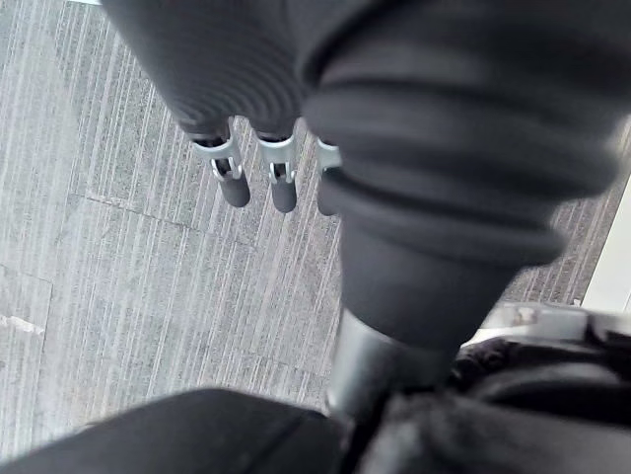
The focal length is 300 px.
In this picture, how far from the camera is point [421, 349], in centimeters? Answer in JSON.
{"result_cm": 6.1}
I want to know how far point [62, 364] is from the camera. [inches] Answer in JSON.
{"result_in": 23.8}
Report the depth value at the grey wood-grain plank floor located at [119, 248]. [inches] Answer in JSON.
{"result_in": 22.1}
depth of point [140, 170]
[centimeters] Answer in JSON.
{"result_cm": 54.1}
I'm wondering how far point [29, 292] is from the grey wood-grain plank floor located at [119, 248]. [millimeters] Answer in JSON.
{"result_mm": 234}
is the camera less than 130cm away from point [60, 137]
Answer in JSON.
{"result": true}
